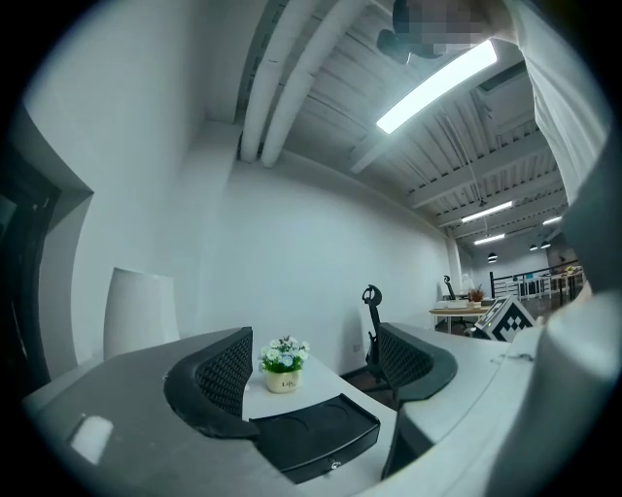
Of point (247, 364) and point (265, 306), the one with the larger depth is point (265, 306).
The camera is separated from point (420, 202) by 2.32 m.
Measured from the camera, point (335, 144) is 1.68 m away.
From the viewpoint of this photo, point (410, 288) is 2.12 m away.
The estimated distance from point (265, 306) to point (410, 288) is 2.24 m.
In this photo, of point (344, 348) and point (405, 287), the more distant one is point (405, 287).
